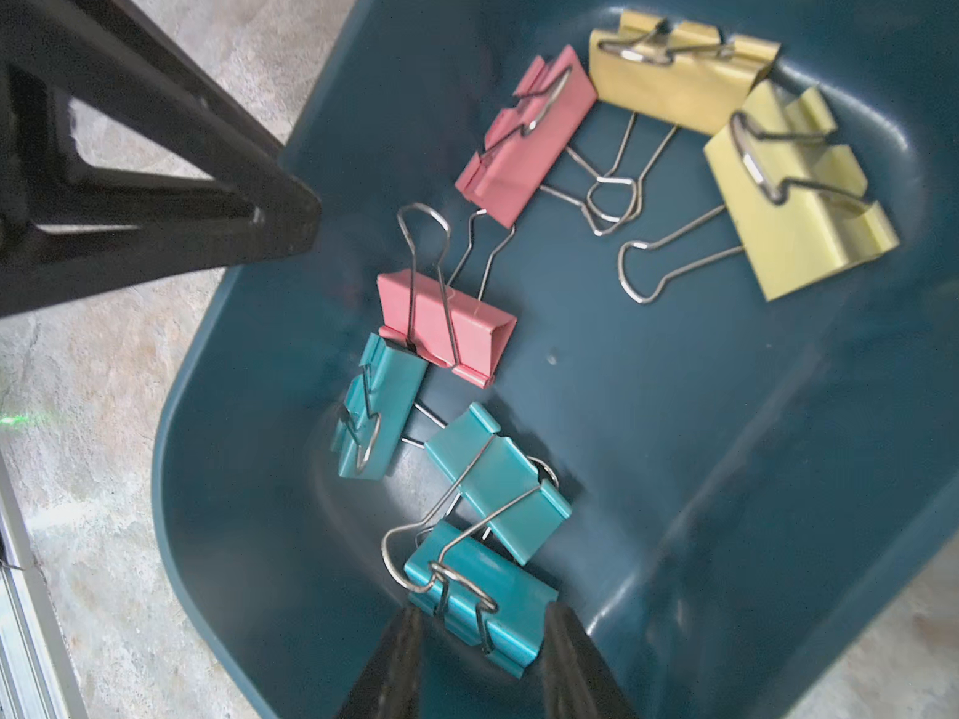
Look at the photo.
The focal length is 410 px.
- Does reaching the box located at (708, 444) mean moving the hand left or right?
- Looks like right.
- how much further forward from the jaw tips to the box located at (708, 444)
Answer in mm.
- About 51 millimetres.
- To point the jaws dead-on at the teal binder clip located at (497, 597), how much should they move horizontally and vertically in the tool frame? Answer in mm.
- Shift 4 millimetres right and 37 millimetres down.
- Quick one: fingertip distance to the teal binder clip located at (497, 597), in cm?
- Close to 5.2 centimetres.
